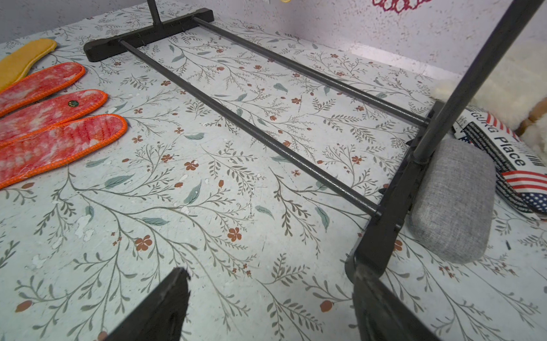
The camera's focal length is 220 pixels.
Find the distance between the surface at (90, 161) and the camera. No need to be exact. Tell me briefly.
Maybe 0.27 meters.
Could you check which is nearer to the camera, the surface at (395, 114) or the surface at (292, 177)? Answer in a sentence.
The surface at (292, 177) is closer.
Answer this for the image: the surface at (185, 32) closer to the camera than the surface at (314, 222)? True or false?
False.
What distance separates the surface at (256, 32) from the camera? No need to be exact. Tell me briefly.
About 0.54 meters.
